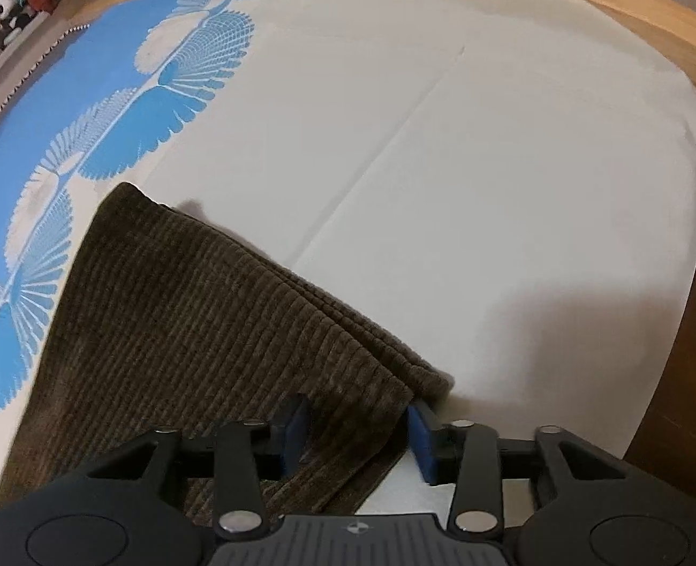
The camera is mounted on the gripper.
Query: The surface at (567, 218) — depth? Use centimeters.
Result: 18.6
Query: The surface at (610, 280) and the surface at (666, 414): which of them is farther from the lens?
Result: surface at (610, 280)
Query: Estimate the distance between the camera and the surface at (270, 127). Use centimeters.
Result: 28.1
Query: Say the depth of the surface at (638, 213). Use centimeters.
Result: 17.2
